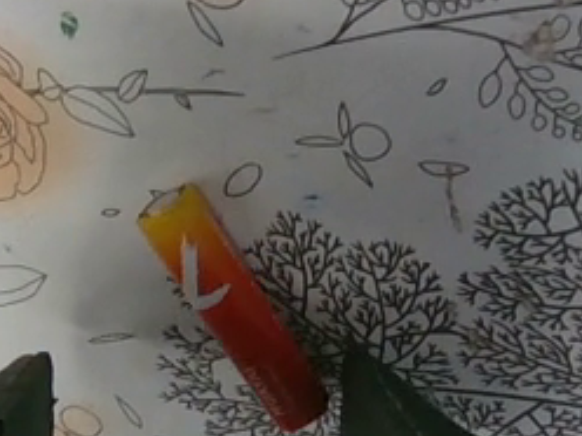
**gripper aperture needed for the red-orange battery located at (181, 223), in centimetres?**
1.0 cm

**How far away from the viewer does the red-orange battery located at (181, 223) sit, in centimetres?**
14.0 cm

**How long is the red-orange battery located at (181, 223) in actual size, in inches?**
1.8 in

